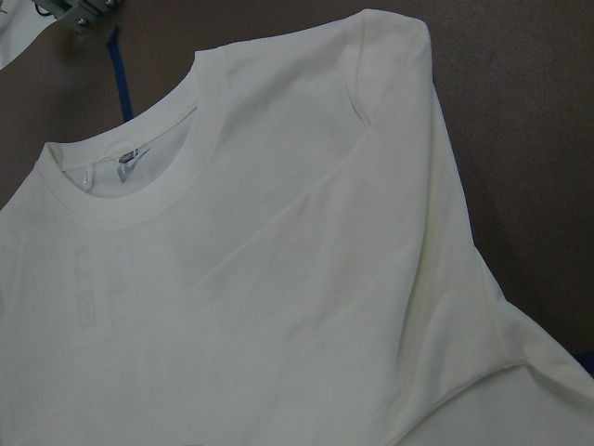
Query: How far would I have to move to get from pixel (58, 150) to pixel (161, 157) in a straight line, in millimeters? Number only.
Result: 120
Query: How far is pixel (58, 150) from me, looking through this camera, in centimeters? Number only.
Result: 38.5
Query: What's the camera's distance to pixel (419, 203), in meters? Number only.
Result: 0.241
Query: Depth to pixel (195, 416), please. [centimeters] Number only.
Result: 28.8
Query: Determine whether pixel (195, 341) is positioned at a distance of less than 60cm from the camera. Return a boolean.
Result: true
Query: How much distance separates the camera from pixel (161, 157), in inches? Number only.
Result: 13.2
